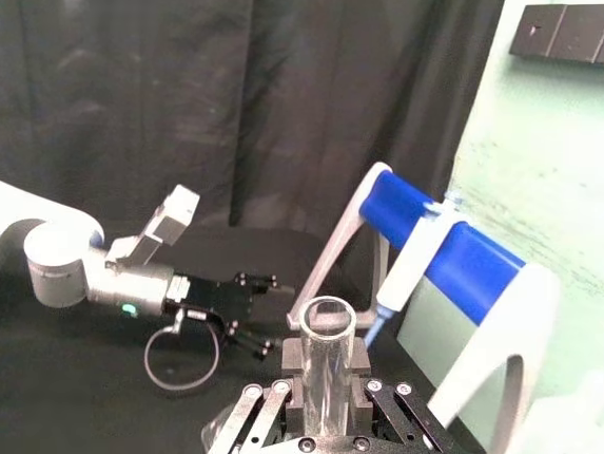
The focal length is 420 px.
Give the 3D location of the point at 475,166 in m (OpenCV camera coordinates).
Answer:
(0.380, -0.133, 0.912)

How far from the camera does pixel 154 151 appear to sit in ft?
2.648

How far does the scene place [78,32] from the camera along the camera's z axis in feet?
2.247

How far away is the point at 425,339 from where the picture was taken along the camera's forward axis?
1.059 meters

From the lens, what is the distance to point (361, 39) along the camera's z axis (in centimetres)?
83.0

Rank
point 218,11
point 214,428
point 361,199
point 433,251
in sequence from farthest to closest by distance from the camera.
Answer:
point 218,11
point 361,199
point 433,251
point 214,428

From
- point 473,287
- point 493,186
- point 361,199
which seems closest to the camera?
point 473,287

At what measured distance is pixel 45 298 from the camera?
44.4 centimetres

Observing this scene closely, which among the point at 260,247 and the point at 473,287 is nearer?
the point at 473,287

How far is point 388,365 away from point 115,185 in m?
0.613

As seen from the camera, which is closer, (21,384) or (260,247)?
(21,384)

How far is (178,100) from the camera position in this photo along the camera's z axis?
773 millimetres

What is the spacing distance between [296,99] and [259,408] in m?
0.779

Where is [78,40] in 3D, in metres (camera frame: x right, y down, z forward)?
(-0.383, -0.320, 0.691)

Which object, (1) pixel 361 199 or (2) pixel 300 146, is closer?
(1) pixel 361 199

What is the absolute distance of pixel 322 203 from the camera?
98.3cm

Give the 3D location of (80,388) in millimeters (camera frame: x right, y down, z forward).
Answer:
(-251, 183, 465)

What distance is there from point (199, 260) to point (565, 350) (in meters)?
0.668

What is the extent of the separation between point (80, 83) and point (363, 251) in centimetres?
71.3

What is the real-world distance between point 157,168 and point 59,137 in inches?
7.18

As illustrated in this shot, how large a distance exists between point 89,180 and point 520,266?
2.500 ft

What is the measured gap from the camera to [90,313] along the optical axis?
57.7cm

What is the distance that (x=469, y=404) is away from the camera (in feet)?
3.050
